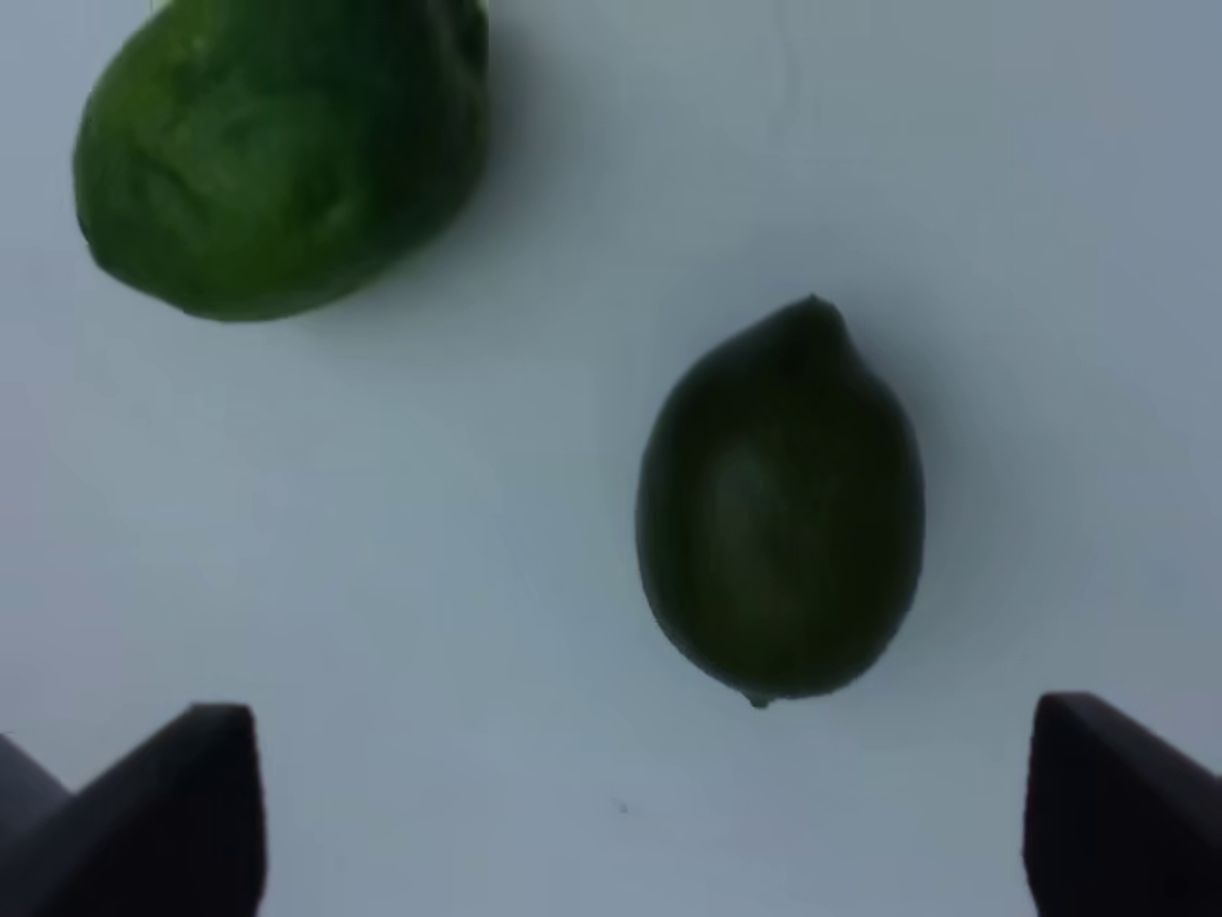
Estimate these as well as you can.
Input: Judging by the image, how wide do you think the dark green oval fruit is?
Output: 0.062 m
